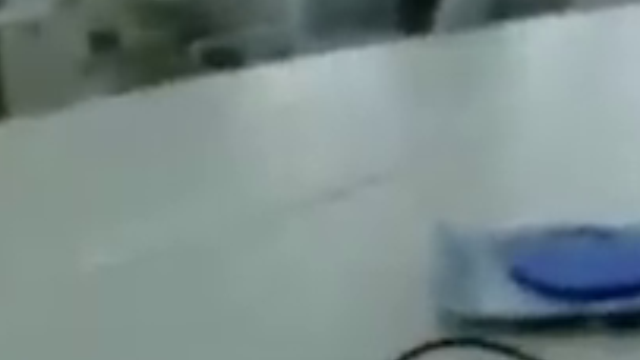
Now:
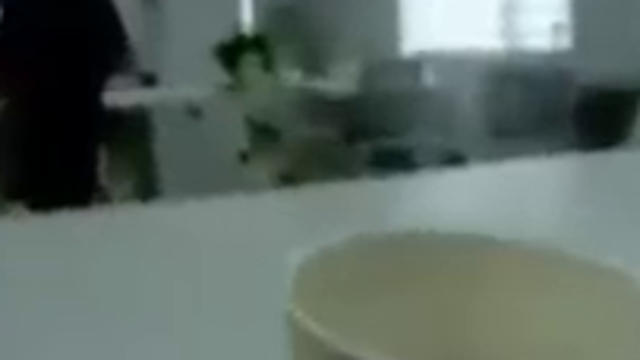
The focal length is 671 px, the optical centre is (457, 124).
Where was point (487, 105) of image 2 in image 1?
[314, 0]
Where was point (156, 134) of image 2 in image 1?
[1, 56]
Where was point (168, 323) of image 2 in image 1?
[26, 214]
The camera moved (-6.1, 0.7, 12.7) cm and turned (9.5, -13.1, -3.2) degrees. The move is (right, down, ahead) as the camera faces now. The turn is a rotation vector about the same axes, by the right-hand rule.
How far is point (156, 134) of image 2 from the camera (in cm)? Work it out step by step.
In image 1: (1, 56)
Lens distortion: too large to triangulate
Depth by eye ≈ 274.4 cm
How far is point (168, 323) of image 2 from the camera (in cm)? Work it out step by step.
In image 1: (26, 214)
Lens distortion: too large to triangulate
Depth by eye ≈ 45.1 cm
